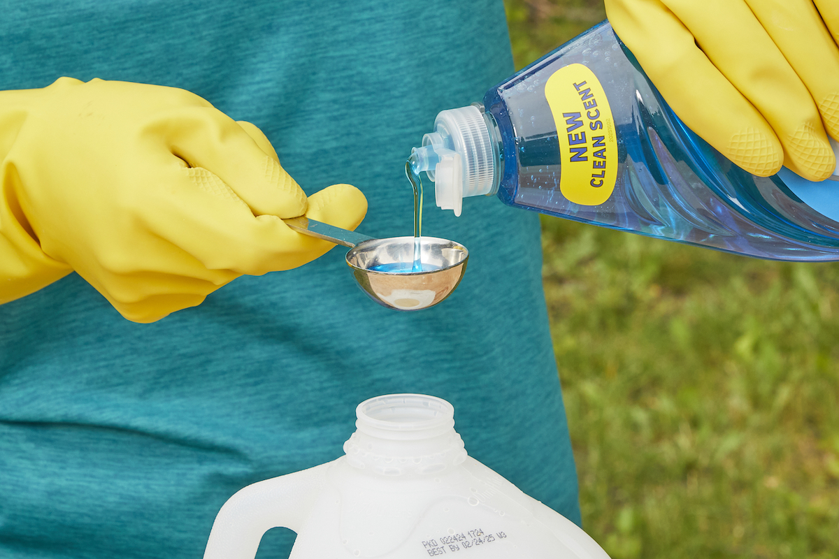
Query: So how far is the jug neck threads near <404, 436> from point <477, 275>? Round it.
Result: 13cm
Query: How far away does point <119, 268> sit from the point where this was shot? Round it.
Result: 44cm
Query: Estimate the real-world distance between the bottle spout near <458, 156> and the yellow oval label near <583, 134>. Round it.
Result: 5cm
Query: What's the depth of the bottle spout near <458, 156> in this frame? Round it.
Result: 44cm
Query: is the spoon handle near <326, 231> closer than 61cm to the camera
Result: yes
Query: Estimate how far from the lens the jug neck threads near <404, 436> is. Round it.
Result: 42cm
